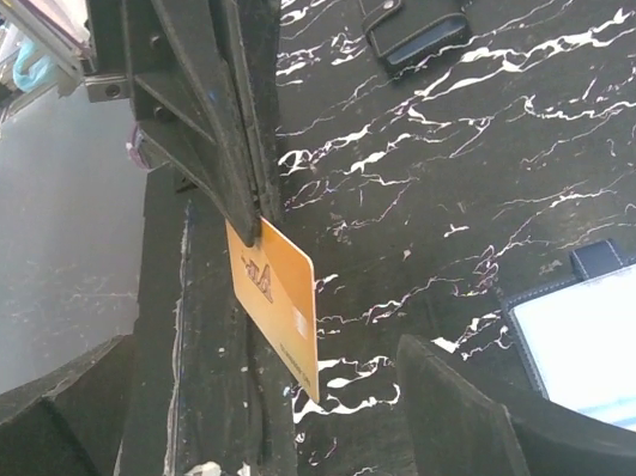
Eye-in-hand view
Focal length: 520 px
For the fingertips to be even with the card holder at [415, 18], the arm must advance 36 centimetres.
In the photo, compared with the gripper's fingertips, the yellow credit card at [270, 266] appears higher.
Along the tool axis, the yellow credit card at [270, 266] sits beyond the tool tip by 4 centimetres.
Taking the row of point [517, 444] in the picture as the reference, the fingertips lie above it.
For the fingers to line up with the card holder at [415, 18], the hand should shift 13 centimetres right.
